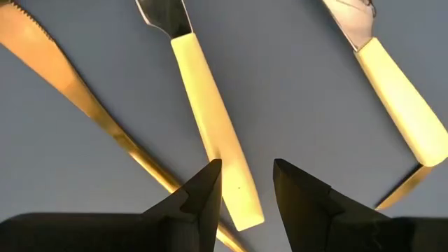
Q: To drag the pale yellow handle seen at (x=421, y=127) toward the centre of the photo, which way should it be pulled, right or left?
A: left
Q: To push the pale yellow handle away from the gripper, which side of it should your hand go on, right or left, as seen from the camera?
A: left
